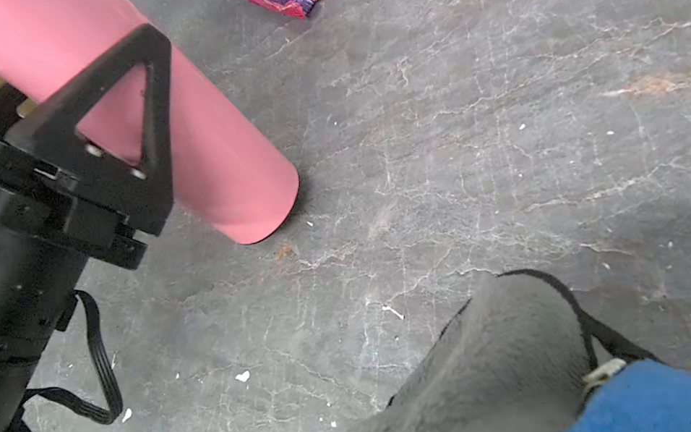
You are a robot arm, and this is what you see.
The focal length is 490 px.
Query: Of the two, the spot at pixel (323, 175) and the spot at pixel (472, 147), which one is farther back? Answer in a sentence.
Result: Of the spot at pixel (323, 175) and the spot at pixel (472, 147), the more remote from the camera is the spot at pixel (323, 175).
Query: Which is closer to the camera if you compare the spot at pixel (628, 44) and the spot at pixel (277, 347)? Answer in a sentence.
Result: Depth-wise, of the spot at pixel (628, 44) and the spot at pixel (277, 347), the nearer is the spot at pixel (628, 44).
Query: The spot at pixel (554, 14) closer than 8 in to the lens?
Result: no
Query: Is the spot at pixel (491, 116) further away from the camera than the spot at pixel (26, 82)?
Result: yes
